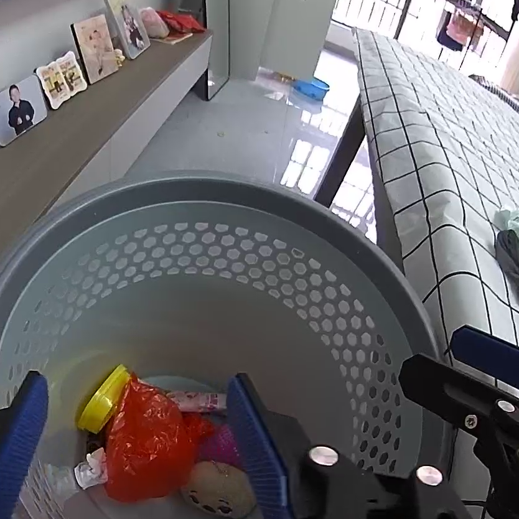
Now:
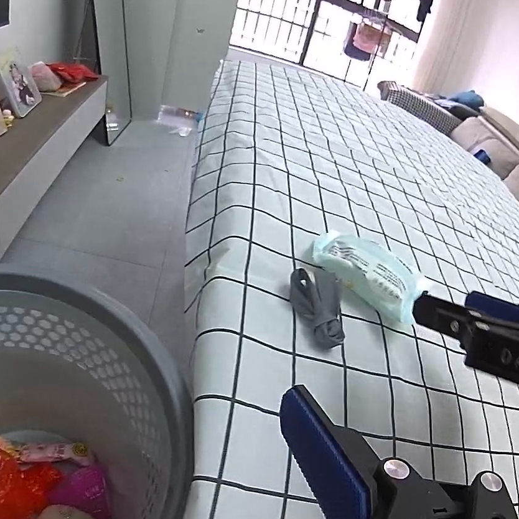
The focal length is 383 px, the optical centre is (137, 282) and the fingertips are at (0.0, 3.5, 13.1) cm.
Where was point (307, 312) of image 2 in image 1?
[513, 271]
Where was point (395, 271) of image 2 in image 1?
out of view
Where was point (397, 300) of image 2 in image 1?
out of view
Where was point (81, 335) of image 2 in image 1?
[290, 256]
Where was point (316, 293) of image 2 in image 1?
out of view
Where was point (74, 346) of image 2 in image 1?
[275, 270]
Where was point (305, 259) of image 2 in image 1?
[497, 224]
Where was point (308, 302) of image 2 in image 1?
[513, 262]
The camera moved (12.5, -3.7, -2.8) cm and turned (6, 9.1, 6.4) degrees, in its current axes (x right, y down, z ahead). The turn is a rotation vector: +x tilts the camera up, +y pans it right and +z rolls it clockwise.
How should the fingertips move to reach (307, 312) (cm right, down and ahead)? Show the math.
In image 1: (513, 271)
Lens distortion: too large to triangulate
Depth by eye ~ 24.7 cm
Right of the camera ~ 11.8 cm
Down from the camera ~ 2.1 cm
From the fingertips = (right, down, depth) - fingertips = (11.8, 2.1, 24.7) - (0.0, 3.5, 13.1) = (11.8, -1.4, 11.6) cm
Between the fingers? no
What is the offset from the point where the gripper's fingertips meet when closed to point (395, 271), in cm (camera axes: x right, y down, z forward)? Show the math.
In image 1: out of view, so can't triangulate
Depth by eye ~ 24.4 cm
Right of the camera ~ 19.8 cm
Down from the camera ~ -0.8 cm
From the fingertips = (right, down, depth) - fingertips = (19.8, -0.8, 24.4) - (0.0, 3.5, 13.1) = (19.8, -4.3, 11.3) cm
Between the fingers? no
